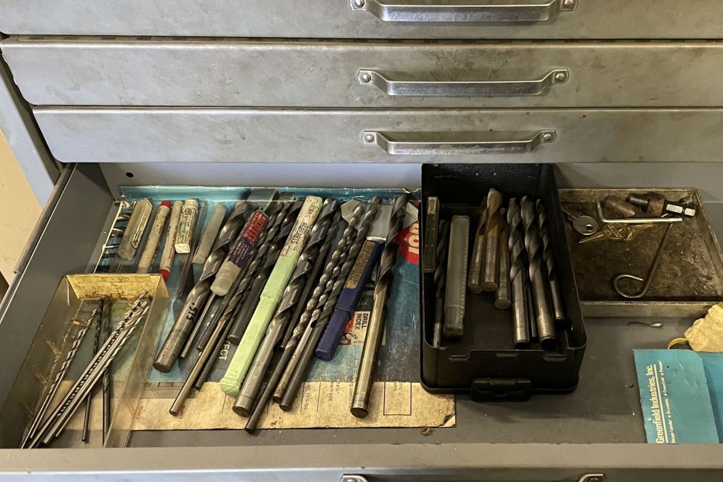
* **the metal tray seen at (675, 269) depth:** 53.8 centimetres
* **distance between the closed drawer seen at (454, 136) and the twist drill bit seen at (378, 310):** 11.0 centimetres
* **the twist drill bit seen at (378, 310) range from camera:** 50.1 centimetres
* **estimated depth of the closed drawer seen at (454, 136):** 50.6 centimetres
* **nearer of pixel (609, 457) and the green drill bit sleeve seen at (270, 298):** pixel (609, 457)
